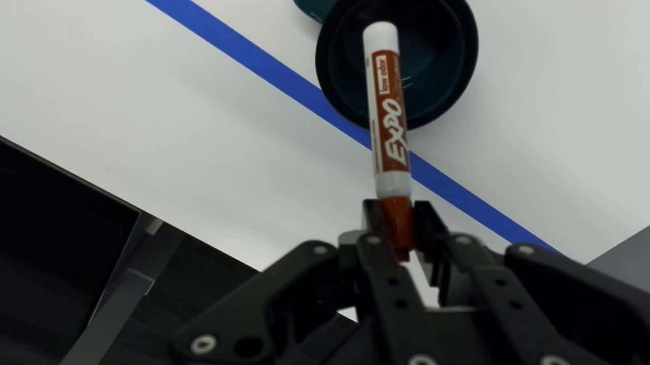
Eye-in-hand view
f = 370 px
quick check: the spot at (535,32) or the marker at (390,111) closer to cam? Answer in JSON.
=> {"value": "marker at (390,111)"}
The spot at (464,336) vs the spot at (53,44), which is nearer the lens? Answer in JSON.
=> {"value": "spot at (464,336)"}
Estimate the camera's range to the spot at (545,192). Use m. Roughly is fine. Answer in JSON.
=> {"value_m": 0.38}
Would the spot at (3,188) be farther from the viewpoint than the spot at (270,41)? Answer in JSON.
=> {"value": true}
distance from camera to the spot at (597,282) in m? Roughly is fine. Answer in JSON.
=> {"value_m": 0.10}
